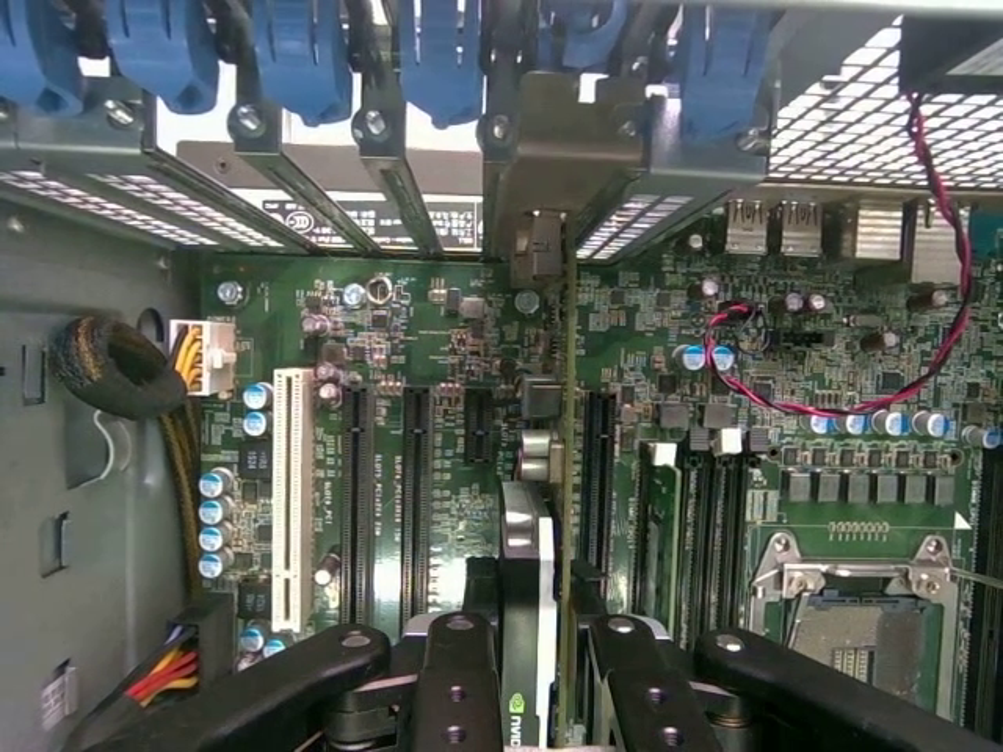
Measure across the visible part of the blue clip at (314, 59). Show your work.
Physical size ≈ 1.2 cm
Opposite edges: (260, 66), (347, 55)
Size in pixels = √((347 − 260)² + (66 − 55)²) = 88 px
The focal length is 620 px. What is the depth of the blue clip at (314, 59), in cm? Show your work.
Distance = focal length × physical size ÷ size in pixels = 620 × 1.2 ÷ 88 = 8.5 cm
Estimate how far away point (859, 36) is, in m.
0.09
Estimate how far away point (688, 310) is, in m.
0.21
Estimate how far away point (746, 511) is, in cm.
21.5
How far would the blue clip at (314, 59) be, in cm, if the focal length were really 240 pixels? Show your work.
Distance = focal length × physical size ÷ size in pixels = 240 × 1.2 ÷ 88 = 3.3 cm
